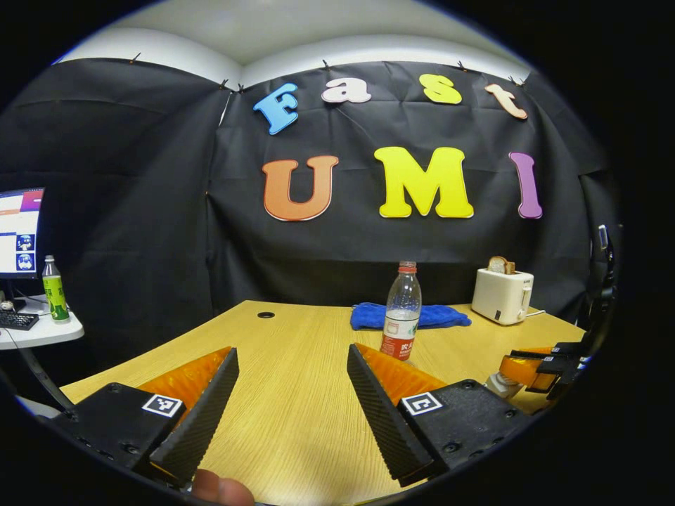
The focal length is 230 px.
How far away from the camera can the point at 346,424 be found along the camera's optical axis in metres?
0.19

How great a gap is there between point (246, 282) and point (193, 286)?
215 mm

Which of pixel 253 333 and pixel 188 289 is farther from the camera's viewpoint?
pixel 188 289

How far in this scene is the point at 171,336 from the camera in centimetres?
60.4

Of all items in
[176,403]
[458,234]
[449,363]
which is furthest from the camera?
[458,234]

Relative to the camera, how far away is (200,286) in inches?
29.26

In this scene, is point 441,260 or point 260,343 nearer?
point 260,343

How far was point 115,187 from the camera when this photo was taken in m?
0.44

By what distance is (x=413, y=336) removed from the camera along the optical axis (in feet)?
1.10

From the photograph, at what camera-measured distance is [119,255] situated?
461 millimetres

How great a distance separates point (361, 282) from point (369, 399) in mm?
641

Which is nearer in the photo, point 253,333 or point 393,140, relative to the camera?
point 253,333

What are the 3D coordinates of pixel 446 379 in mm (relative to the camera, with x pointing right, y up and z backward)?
(191, -226, -282)

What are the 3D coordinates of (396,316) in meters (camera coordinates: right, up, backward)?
(0.097, -0.112, -0.336)

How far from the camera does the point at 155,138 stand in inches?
21.71

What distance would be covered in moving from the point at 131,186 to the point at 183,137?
35.1cm

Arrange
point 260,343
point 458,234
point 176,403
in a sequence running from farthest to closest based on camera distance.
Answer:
1. point 458,234
2. point 260,343
3. point 176,403

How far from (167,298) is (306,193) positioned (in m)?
0.67

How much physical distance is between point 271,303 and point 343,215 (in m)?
0.41

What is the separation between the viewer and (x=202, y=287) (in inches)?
29.61

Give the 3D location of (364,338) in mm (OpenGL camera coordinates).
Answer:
(67, -215, -471)

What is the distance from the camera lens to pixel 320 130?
31.41 inches

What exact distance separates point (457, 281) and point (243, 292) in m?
0.80
